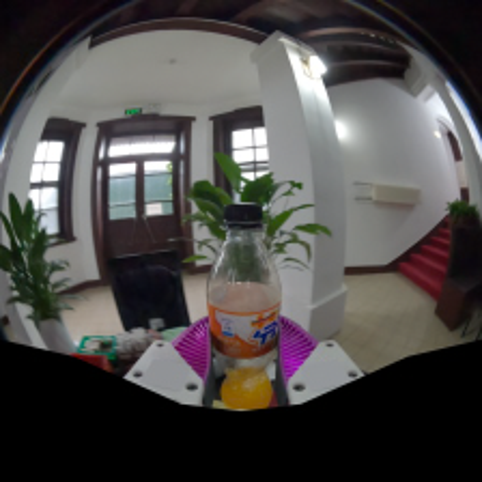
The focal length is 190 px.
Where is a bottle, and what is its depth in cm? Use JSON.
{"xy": [244, 282], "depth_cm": 10.3}
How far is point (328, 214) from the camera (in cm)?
118.0
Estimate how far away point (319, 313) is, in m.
1.202
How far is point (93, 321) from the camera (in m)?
1.488
